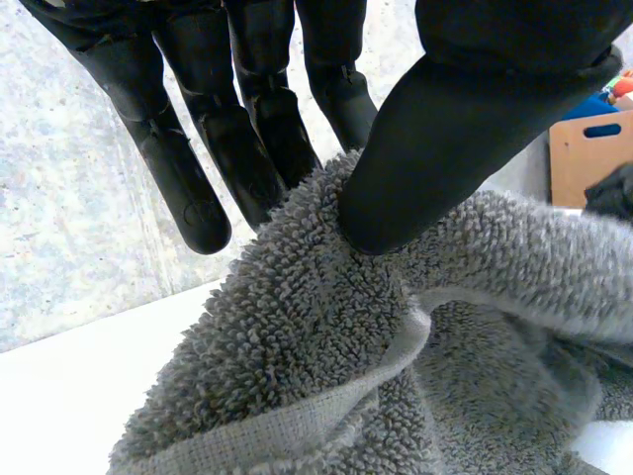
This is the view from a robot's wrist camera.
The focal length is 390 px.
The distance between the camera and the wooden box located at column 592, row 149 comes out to 1048 mm.
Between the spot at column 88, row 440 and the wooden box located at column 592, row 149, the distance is 1259 mm.
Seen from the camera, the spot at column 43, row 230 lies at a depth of 523 mm.
